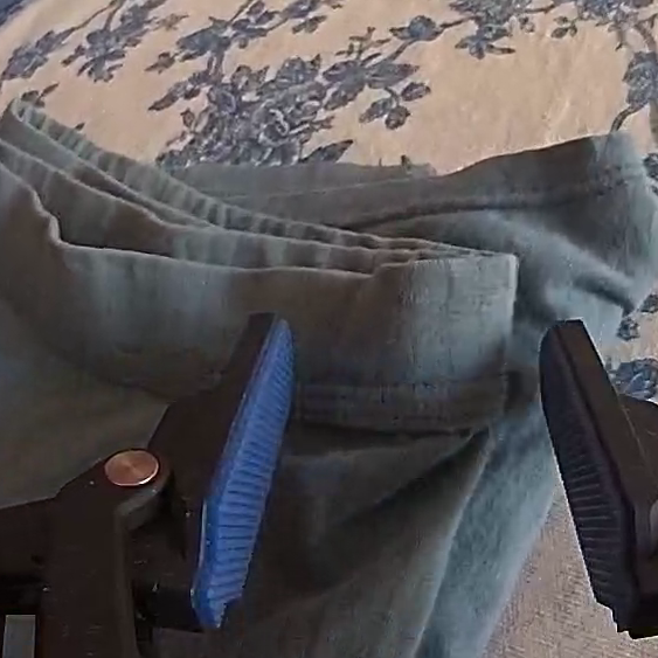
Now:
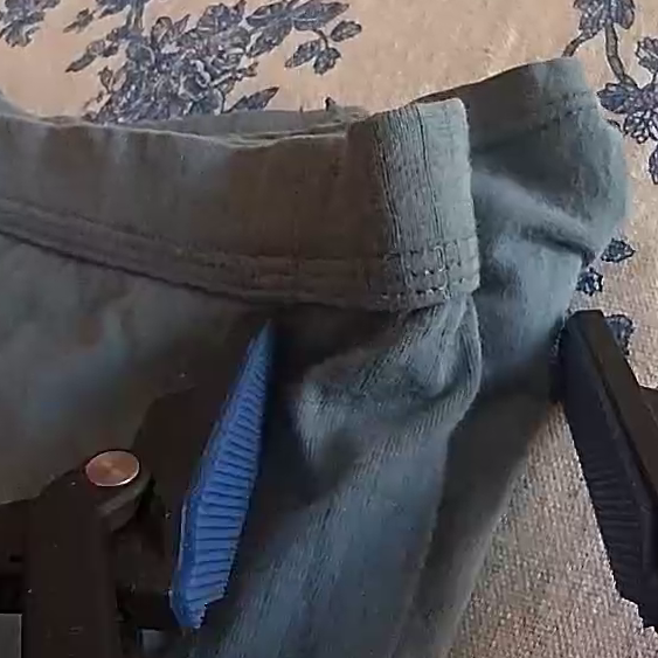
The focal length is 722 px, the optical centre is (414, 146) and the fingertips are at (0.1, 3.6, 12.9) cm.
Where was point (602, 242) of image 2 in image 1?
[641, 295]
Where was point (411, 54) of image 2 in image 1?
[476, 116]
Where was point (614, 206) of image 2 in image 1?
[653, 264]
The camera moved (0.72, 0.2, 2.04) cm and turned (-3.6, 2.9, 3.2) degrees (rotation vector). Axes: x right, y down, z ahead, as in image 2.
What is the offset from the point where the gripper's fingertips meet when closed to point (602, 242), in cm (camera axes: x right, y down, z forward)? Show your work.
Match in image 1: (641, 295)
Lens distortion: too large to triangulate
Depth ~ 12.7 cm
Right of the camera = (x - centre x) * depth / focal length = (602 - 414) * 12.7 / 722 = 3.3 cm
Down from the camera = (y - centre y) * depth / focal length = (242 - 146) * 12.7 / 722 = 1.7 cm
From the fingertips = (right, down, depth) - fingertips = (3.3, 1.7, 12.7) - (0.1, 3.6, 12.9) = (3.2, -1.9, -0.2) cm
If I closed now, would that point be between the fingertips? no
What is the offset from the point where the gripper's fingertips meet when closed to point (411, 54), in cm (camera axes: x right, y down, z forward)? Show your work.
Match in image 1: (476, 116)
Lens distortion: small
Without the rotation = (476, 116) rotated by (3.6, -2.9, -3.2) degrees = (436, 68)
Disparity in x = 436 - 411 = 25 px
Pixels from centre = 436 - 414 = 22 px
Depth = (focal length * move right - pixels from centre * move ahead) / disparity = (722 * 0.72 - 22 * 2.04) / 25 = (519.84 - 44.88) / 25 = 474.96 / 25 = 19.0 cm
Right of the camera = (x - centre x) * depth / focal length = (411 - 414) * 19.0 / 722 = -0.1 cm
Down from the camera = (y - centre y) * depth / focal length = (54 - 146) * 19.0 / 722 = -2.4 cm
From the fingertips = (right, down, depth) - fingertips = (-0.1, -2.4, 19.0) - (0.1, 3.6, 12.9) = (-0.2, -6.0, 6.1) cm
If I closed now, would that point be between the fingertips? no
